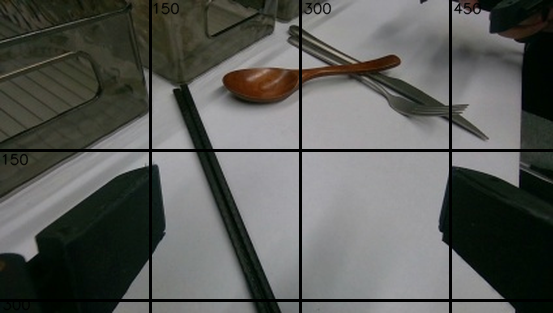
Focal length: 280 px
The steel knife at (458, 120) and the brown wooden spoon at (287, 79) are 6.3 inches apart.
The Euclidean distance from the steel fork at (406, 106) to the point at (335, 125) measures 3.0 inches.
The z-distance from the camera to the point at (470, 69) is 12.9 inches.
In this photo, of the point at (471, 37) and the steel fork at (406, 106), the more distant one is the point at (471, 37).
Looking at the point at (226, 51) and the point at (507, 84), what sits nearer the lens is the point at (226, 51).
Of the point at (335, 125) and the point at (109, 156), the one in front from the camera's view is the point at (109, 156).
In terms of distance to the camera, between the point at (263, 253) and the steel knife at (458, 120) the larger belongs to the steel knife at (458, 120).
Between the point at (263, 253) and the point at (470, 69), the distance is 12.8 inches.
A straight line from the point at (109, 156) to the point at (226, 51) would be 5.6 inches long.
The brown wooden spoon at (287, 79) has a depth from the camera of 9.6 inches.
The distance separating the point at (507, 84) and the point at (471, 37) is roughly 4.3 inches.
